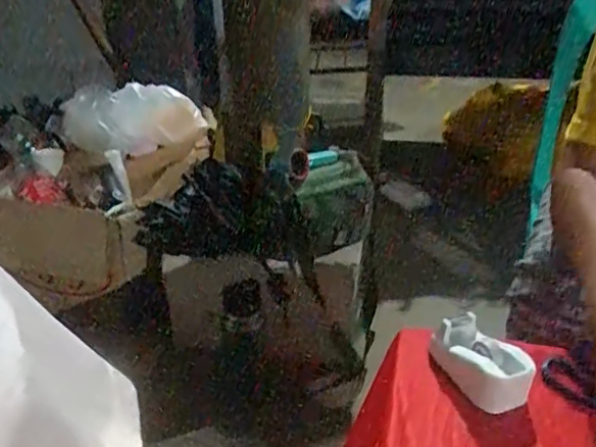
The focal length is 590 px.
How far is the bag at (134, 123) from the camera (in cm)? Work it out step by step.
Edges: (63, 134), (207, 121)
Physical size ≈ 33.1 cm
Size in pixels = √((207 - 63)² + (134 - 121)²) = 145 px
Distance = focal length × physical size / size in pixels = 590 × 33.1 / 145 = 134.7 cm
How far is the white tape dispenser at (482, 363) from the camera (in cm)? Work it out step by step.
Edges: (433, 332), (527, 401)
Physical size ≈ 10.9 cm
Size in pixels = √((527 - 433)² + (401 - 332)²) = 117 px
Distance = focal length × physical size / size in pixels = 590 × 10.9 / 117 = 55.0 cm
